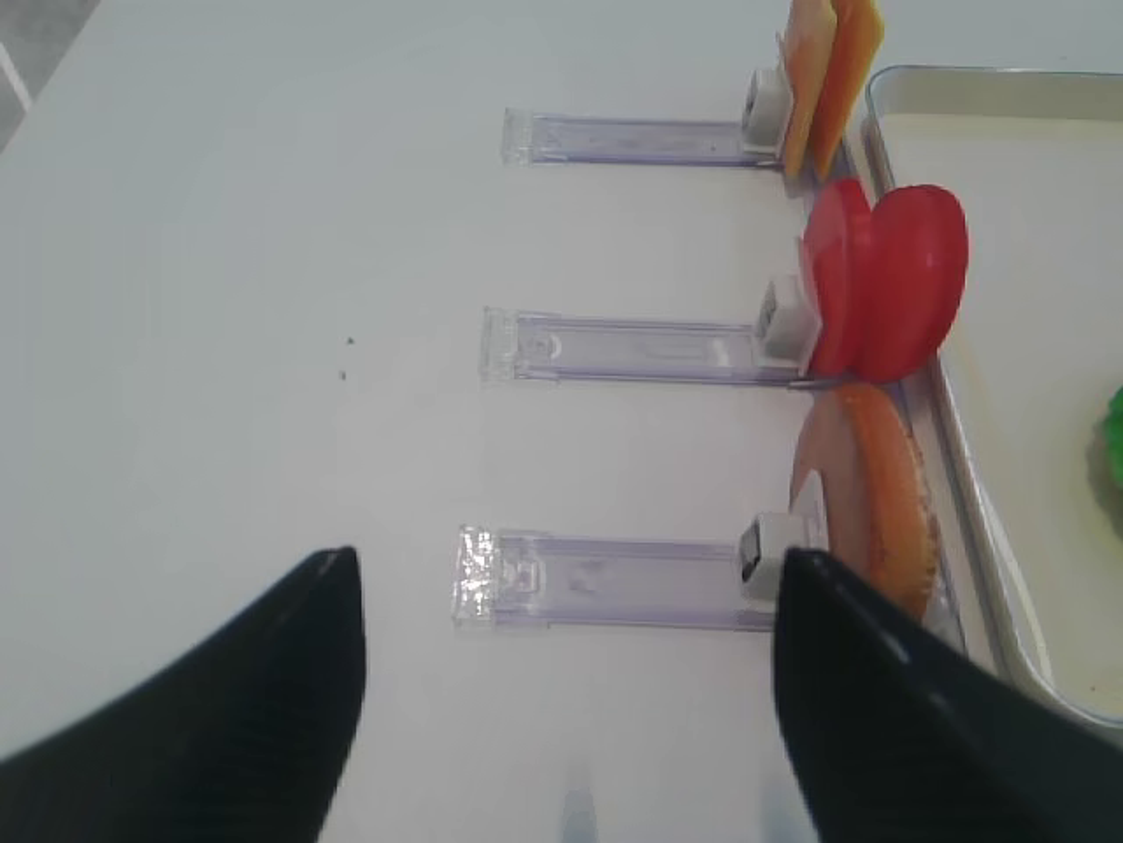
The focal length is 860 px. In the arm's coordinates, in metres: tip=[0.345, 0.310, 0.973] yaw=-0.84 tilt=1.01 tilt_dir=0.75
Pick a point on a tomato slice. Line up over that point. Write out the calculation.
Tomato slice: at (839, 229)
Going straight down, the gripper lands at: (579, 836)
Gap right in the image ~ 0.107 m
Gap up in the image ~ 0.201 m
Image right, in the arm's axes = (cos(yaw), sin(yaw)) = (cos(-0.84), sin(-0.84)) = (0.667, -0.745)
Image up, in the arm's axes = (-sin(yaw), cos(yaw)) = (0.745, 0.667)
Move = gap right * image right + gap up * image up = 0.107 * (0.667, -0.745) + 0.201 * (0.745, 0.667) = (0.221, 0.054) m
New position = tip + move = (0.345, 0.310) + (0.221, 0.054) = (0.566, 0.364) m
Distance to move = sqrt(0.221**2 + 0.054**2) = 0.228 m
Lined up already (within 0.02 m)? 0.228 >= 0.02, so no
